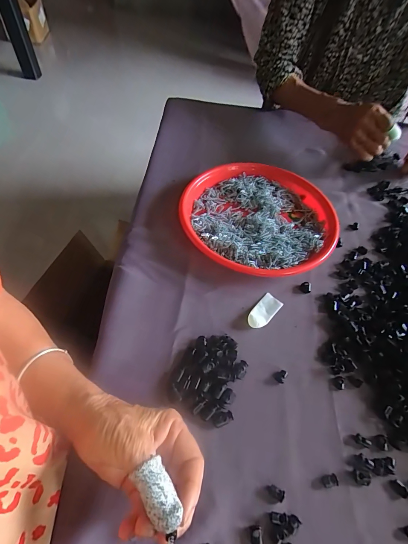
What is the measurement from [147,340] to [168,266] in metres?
0.110

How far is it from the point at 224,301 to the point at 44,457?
0.244 metres

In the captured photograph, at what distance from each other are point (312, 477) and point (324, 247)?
27.6 cm

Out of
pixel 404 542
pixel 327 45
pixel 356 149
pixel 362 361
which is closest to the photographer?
pixel 404 542

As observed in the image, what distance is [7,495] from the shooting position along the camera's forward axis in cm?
20.5

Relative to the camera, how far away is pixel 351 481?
28.0cm

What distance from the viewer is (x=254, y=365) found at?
33.9cm

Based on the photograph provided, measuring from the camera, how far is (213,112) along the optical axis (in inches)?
26.88

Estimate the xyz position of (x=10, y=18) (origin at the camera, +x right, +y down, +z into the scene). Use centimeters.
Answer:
(-101.0, -132.2, 153.9)

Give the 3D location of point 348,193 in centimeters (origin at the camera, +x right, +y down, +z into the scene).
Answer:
(25.6, -13.9, 52.4)

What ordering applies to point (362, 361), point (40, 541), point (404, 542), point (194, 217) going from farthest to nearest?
point (194, 217) → point (362, 361) → point (404, 542) → point (40, 541)

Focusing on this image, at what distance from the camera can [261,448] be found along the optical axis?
11.53 inches

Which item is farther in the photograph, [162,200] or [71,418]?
[162,200]

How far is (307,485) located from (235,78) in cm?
241.5

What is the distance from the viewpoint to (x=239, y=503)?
10.46 inches

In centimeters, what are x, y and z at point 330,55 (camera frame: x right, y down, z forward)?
(25.6, -44.0, 59.9)

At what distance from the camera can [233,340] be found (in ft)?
1.157

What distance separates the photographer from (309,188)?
49.5 cm

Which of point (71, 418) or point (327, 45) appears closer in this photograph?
point (71, 418)

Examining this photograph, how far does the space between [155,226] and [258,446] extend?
1.041 feet

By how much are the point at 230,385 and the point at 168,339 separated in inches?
3.55

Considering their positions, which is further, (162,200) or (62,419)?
(162,200)

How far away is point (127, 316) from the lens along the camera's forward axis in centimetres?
37.3
